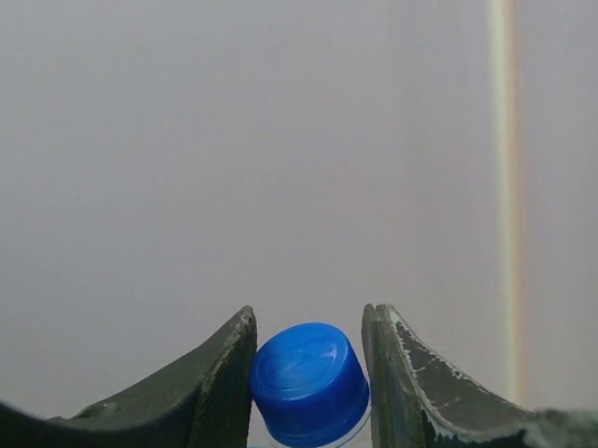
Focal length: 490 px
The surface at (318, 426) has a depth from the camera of 11.7 centimetres.
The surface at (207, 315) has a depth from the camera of 61.5 centimetres.
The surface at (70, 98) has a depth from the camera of 55.3 centimetres.
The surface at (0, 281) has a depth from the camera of 58.2 centimetres.
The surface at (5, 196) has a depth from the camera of 56.7 centimetres.
